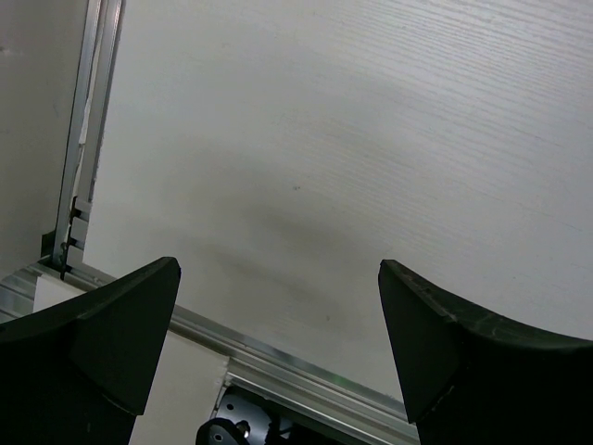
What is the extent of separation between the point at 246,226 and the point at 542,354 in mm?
236

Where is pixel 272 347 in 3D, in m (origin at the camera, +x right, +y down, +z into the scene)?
(-0.014, 0.101, 0.304)

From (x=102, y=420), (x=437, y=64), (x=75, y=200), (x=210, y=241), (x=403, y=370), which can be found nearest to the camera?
(x=102, y=420)

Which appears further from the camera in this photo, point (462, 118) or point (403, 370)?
point (462, 118)

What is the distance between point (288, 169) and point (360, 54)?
87 mm

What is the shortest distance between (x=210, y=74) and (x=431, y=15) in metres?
0.145

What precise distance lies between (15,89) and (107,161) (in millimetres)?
84

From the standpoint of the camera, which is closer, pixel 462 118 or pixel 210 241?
pixel 462 118

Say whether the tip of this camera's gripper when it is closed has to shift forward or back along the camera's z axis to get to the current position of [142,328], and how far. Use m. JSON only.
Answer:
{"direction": "back", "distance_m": 0.032}

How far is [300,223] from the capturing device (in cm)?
26.7

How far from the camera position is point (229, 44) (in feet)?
0.793

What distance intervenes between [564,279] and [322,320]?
0.555ft

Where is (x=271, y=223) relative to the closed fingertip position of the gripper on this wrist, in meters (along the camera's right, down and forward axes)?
(-0.008, -0.018, 0.123)

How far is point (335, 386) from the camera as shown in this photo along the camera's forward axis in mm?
308

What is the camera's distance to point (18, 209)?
31.9 centimetres

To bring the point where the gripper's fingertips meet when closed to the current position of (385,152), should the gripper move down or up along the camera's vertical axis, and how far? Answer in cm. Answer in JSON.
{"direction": "up", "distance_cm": 6.6}

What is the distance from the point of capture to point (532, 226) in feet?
0.775

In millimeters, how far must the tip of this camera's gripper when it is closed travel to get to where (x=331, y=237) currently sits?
122

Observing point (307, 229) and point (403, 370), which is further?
point (307, 229)

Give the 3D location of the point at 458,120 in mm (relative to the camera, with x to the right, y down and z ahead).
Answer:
(106, -66, 227)

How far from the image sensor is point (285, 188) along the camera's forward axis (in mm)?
262

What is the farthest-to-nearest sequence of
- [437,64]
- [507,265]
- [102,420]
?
[507,265] → [437,64] → [102,420]

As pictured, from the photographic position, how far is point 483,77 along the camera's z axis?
0.715ft

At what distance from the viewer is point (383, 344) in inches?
11.09

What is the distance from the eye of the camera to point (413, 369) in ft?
0.354

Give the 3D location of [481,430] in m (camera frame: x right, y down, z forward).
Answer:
(0.039, 0.041, 0.073)

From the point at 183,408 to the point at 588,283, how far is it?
0.337 m
